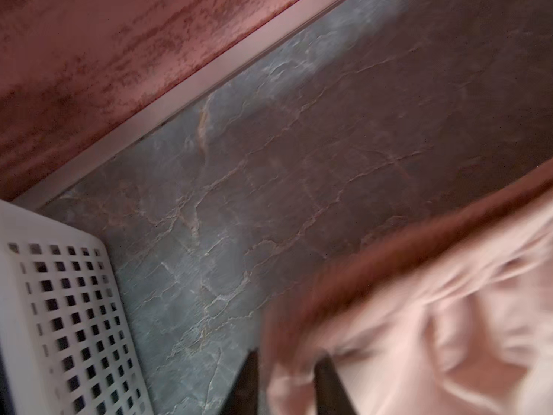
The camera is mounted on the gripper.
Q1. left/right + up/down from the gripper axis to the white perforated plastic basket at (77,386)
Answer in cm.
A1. 11.2 centimeters left, 4.7 centimeters down

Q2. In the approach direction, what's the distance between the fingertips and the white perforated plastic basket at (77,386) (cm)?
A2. 2.4 centimeters

